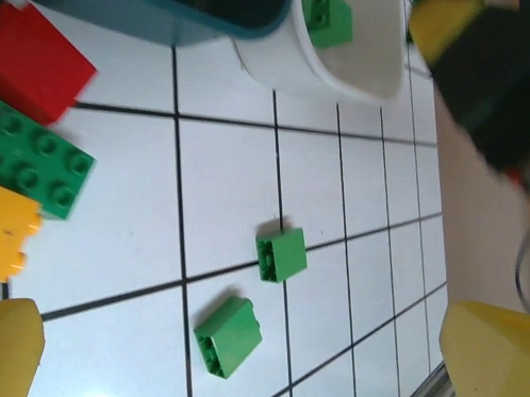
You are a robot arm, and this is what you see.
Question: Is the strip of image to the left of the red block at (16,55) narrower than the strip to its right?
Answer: yes

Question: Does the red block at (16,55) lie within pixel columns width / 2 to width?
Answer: no

